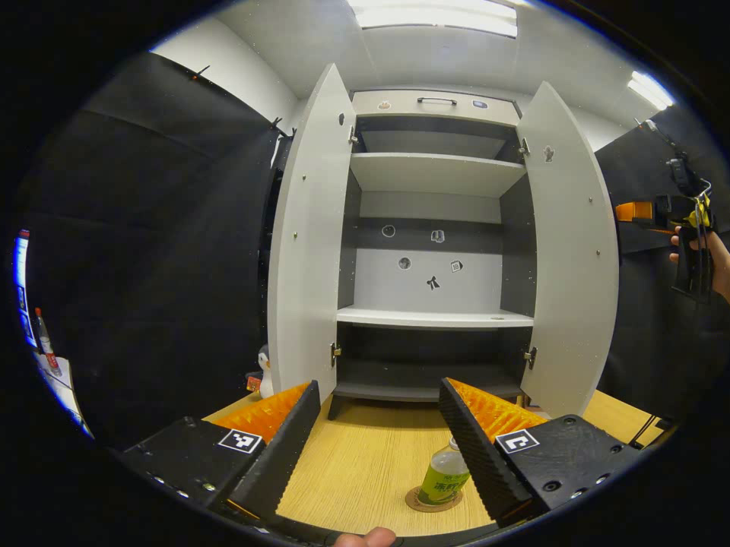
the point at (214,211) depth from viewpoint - 31 in
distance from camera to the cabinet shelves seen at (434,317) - 20 in
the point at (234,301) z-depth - 35 in
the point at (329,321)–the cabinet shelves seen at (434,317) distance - 9 in
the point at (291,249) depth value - 11 in
